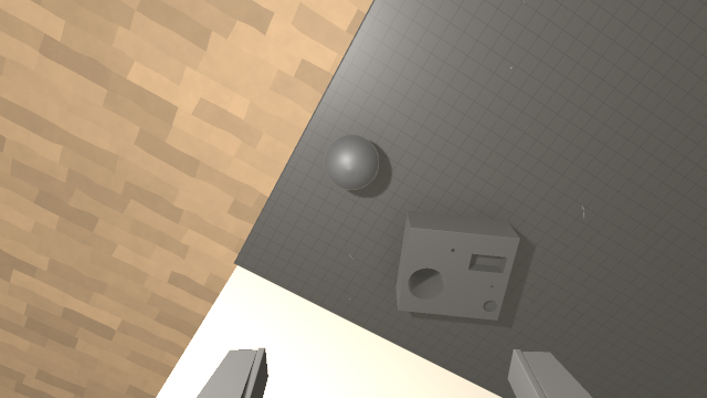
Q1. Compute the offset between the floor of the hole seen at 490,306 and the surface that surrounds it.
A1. approx. 0.7 centimeters

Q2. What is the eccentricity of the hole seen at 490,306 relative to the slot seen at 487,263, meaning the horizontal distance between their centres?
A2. approx. 6.5 centimeters

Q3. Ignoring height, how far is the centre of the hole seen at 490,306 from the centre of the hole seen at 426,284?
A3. approx. 9.2 centimeters

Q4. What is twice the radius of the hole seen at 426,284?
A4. approx. 4.8 centimeters

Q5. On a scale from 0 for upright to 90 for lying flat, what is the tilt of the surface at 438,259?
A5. approx. 90°

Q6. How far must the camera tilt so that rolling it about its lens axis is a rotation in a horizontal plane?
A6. approx. 22°

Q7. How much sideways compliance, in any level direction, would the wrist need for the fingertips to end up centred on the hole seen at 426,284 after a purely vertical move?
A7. approx. 21.4 centimeters

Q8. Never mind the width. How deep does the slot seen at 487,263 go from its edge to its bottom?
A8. approx. 1.7 centimeters

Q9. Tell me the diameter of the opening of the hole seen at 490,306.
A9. approx. 1.8 centimeters

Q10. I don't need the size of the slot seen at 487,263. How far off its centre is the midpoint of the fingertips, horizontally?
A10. approx. 22.2 centimeters

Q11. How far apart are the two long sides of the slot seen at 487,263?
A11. approx. 2.3 centimeters

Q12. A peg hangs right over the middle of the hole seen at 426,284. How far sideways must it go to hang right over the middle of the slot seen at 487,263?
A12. approx. 8.1 centimeters

